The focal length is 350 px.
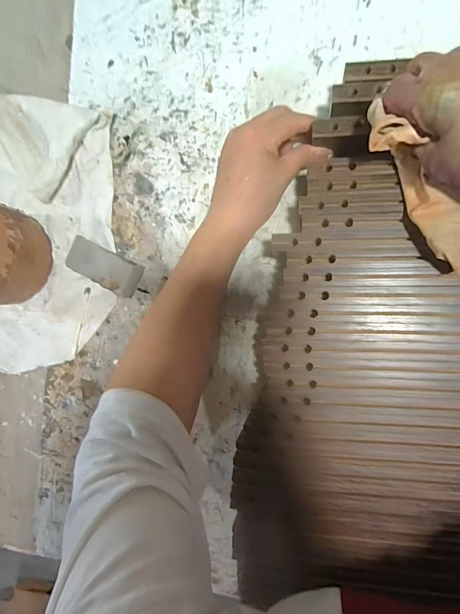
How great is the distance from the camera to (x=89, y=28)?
0.402 m

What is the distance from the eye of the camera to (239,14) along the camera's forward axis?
0.366 metres

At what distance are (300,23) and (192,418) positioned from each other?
388 mm

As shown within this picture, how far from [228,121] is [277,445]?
31.8 centimetres

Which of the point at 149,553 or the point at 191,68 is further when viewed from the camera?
the point at 191,68

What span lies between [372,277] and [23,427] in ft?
1.350

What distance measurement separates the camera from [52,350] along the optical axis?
0.400m

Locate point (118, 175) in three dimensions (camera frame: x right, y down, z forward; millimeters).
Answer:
(-115, -135, 387)

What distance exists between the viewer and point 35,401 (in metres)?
0.412

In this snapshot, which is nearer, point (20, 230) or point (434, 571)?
point (434, 571)

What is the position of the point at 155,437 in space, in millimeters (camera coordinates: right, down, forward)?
(-54, 98, 263)

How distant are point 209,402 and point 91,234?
0.704 feet

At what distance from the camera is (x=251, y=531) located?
30.1 cm

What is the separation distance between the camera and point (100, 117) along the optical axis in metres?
0.383

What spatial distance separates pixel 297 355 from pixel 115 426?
0.155m

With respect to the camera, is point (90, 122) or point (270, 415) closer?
point (270, 415)

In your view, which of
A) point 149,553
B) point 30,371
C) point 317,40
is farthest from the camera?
point 30,371

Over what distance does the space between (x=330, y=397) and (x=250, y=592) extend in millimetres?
182

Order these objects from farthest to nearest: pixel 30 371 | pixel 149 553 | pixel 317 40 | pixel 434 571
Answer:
1. pixel 30 371
2. pixel 317 40
3. pixel 434 571
4. pixel 149 553

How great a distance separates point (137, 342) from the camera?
0.934 ft

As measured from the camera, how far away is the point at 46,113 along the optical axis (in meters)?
0.392

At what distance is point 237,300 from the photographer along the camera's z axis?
0.358 m

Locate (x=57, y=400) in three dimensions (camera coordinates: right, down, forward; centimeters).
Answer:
(-18.8, 10.5, 39.8)
